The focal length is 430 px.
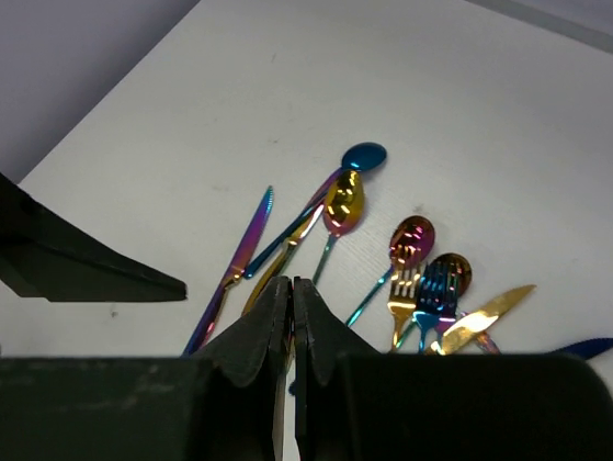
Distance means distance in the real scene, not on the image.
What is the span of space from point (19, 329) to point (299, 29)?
52.5 centimetres

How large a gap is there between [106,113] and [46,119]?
0.10 m

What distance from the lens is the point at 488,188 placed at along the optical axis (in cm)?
43.1

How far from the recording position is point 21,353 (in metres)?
0.50

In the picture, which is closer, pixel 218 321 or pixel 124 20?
pixel 218 321

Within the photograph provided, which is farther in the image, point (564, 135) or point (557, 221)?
point (564, 135)

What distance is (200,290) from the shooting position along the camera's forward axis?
0.47 metres

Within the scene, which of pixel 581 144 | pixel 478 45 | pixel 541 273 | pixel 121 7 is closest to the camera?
pixel 541 273

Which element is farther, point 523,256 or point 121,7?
point 121,7

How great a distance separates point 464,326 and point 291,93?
0.34 meters

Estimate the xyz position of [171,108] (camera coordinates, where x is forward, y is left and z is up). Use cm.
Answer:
(58.4, 18.5, 16.8)

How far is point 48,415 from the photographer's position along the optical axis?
0.100ft

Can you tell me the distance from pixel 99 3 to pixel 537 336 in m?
0.67

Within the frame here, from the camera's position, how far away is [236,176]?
0.51 metres

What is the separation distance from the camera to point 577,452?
1.18 inches

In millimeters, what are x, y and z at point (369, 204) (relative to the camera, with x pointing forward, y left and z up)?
(457, -65, 27)

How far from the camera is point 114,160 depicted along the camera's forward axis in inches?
22.61

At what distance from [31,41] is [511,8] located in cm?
60.6

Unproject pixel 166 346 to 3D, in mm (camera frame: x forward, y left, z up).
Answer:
(454, 149, -123)

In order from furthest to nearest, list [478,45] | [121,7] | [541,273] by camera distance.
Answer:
1. [121,7]
2. [478,45]
3. [541,273]

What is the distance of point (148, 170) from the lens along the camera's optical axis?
21.73 inches

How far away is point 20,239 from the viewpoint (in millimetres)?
153

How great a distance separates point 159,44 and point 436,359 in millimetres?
712
